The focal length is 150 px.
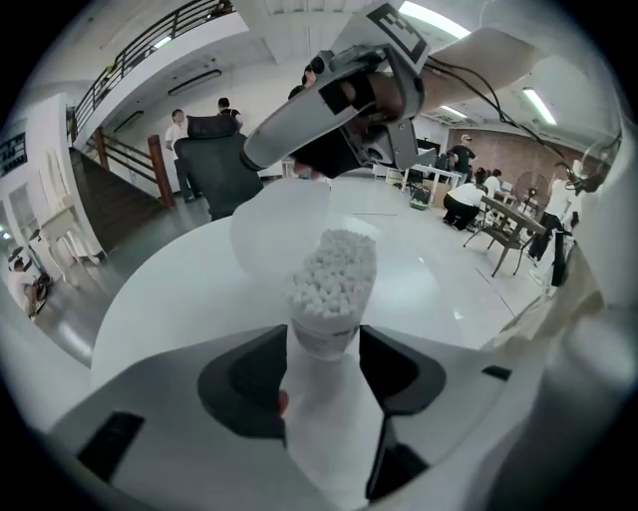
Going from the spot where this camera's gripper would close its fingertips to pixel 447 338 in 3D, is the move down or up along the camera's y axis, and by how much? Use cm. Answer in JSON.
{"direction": "down", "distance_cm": 4.0}

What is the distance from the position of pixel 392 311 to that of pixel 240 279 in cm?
20.4

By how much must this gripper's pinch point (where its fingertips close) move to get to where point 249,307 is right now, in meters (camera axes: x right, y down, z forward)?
(-0.097, 0.012, 0.059)

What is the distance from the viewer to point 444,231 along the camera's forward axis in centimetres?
199.1

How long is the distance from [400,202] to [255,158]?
10.819 feet

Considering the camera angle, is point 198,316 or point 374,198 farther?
point 374,198

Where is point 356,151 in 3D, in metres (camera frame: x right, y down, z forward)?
(0.036, -0.113, 0.143)

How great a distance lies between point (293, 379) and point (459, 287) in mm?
1749

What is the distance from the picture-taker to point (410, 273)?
0.665 feet

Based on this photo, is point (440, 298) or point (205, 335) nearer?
point (205, 335)

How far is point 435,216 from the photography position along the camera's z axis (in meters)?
2.404

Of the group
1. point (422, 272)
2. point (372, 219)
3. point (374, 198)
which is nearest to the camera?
point (422, 272)

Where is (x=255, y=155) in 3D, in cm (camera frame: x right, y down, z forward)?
(-4.6, -6.8, 8.7)

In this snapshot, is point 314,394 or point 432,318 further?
point 432,318

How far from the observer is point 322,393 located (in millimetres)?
98

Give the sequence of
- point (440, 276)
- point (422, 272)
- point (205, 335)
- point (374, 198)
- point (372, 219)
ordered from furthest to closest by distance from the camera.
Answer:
point (374, 198) > point (372, 219) > point (440, 276) > point (422, 272) > point (205, 335)

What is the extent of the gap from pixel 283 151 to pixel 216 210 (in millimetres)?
590

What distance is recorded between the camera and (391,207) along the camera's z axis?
2555mm

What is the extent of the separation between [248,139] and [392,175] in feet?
16.181

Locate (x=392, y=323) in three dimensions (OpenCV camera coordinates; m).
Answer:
(0.075, 0.074, 0.146)

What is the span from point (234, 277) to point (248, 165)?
16.5 centimetres

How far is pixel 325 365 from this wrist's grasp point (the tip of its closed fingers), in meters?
0.046

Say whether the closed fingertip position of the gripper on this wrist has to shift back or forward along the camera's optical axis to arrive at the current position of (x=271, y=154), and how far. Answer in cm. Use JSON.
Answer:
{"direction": "back", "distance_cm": 2.1}

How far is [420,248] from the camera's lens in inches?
64.75

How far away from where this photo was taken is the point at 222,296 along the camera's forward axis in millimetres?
175

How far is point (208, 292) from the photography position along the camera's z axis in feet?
0.578

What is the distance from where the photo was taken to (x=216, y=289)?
18.2 centimetres
